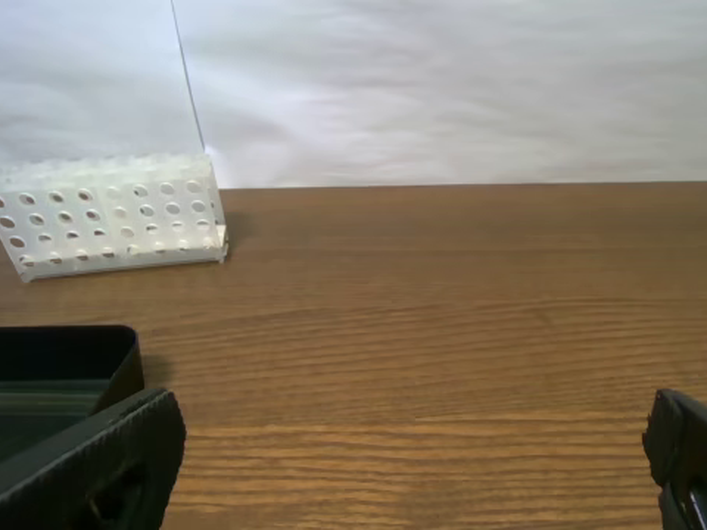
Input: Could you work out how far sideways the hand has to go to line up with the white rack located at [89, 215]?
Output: 29.5 cm to the left.
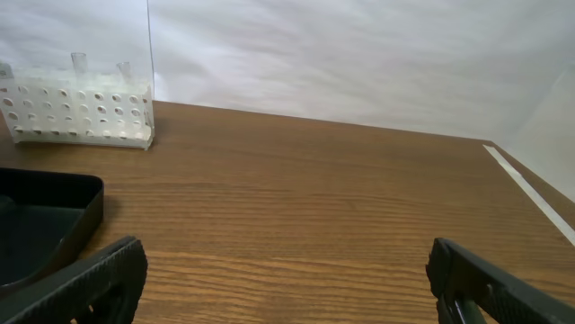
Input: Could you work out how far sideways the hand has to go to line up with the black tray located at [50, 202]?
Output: 26.3 cm to the left.
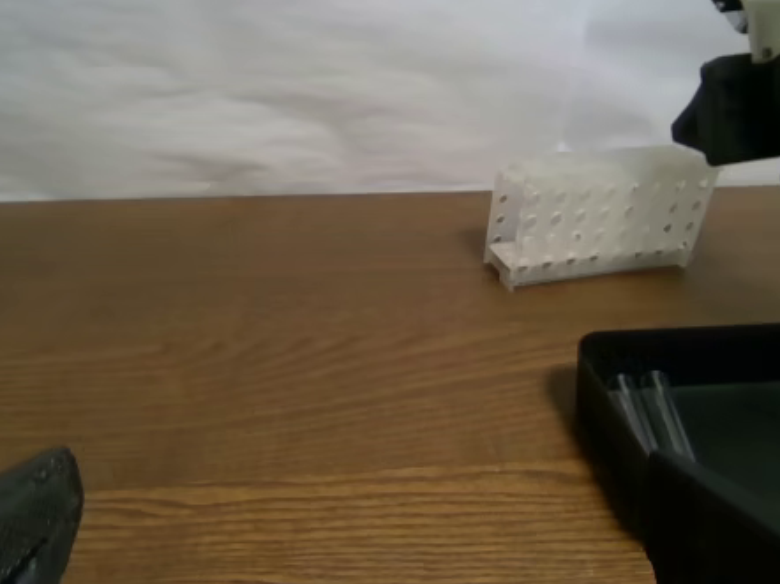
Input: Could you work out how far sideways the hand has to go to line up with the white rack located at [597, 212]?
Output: 17.0 cm to the right.
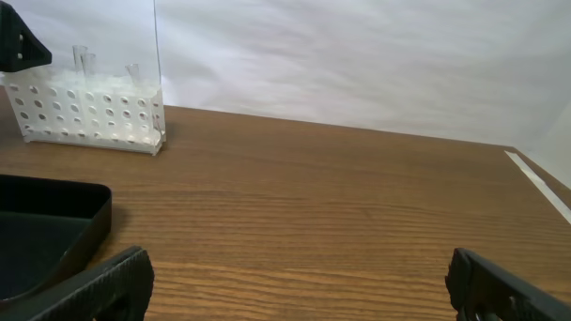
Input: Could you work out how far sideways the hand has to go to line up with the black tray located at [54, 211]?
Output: 26.1 cm to the left.
